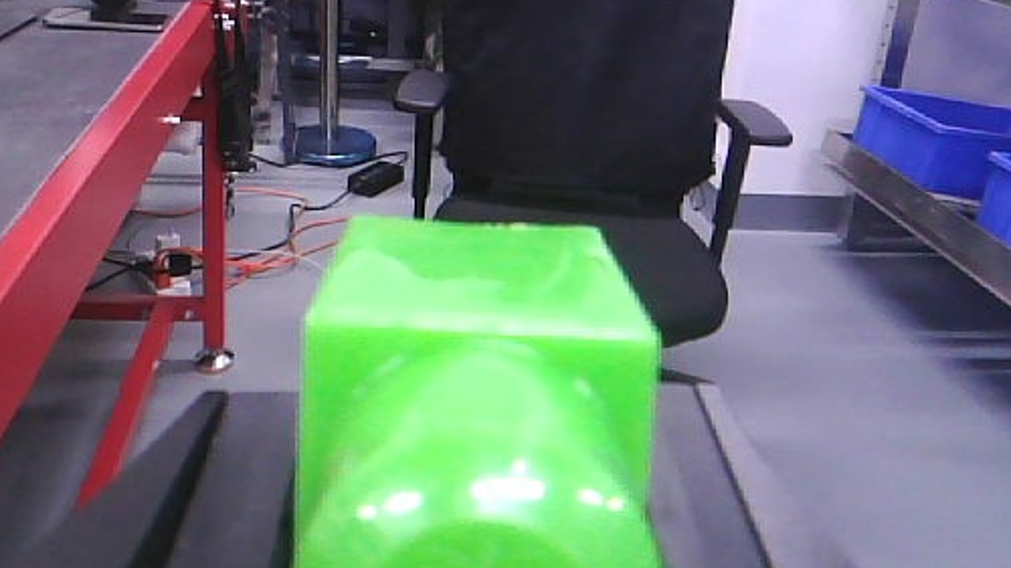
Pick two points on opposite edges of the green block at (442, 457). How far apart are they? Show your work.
Real size ≈ 3.3 cm
Endpoints: (296, 457), (652, 457)
Apparent size = 652 - 296 = 356 px
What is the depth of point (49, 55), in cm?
131.3
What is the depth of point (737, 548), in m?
0.09
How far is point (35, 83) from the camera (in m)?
1.17
